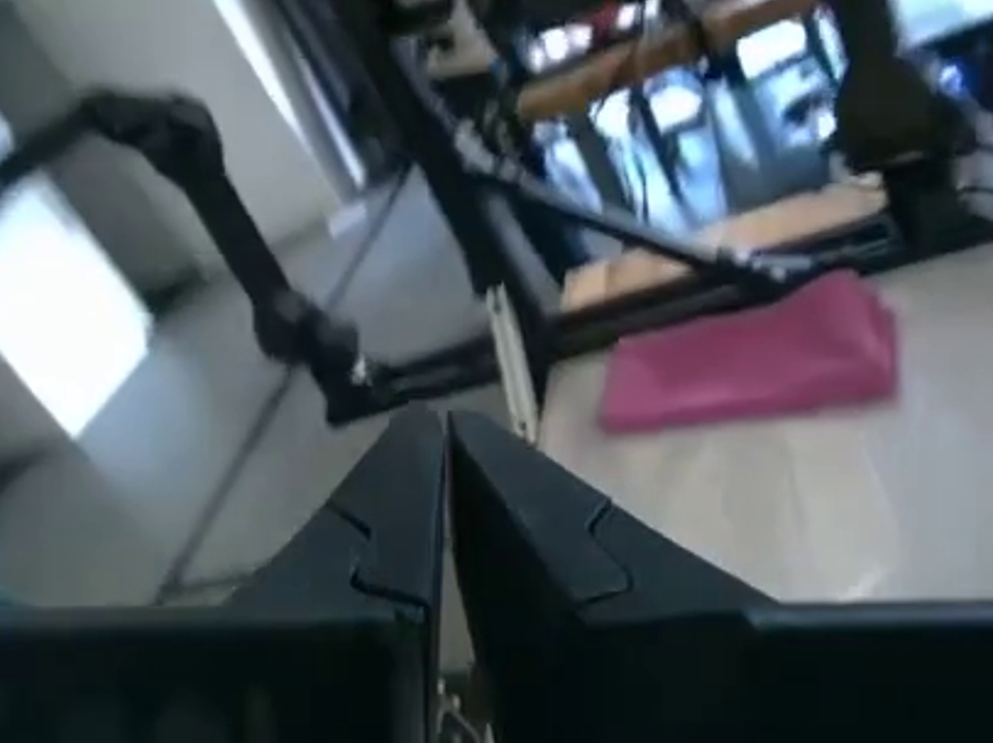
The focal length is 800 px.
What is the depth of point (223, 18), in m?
4.114
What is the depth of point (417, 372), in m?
0.948
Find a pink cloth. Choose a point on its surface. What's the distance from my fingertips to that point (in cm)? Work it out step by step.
Where the fingertips would meet: at (463, 437), depth ≈ 10.9 cm
Pink cloth: at (756, 355), depth ≈ 66.3 cm
Ahead = object depth − fingertip depth = 66.3 − 10.9 = 55.4 cm
Right of the fingertips ≈ 29.9 cm
Down from the fingertips ≈ 2.6 cm
Total distance = √(ahead² + right² + down²) = √(55.4² + 29.9² + 2.6²) = 63.0 cm
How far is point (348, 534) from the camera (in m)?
0.069
